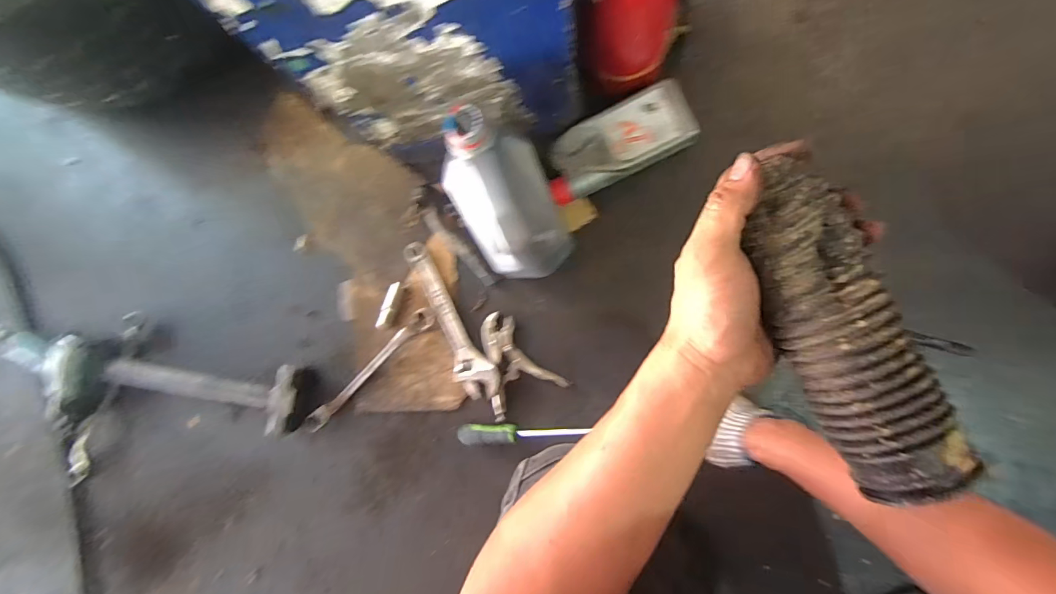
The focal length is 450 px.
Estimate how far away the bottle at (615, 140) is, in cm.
70.1
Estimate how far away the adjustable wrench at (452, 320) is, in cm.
75.6
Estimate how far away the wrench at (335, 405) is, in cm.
77.5
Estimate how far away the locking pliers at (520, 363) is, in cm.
75.6
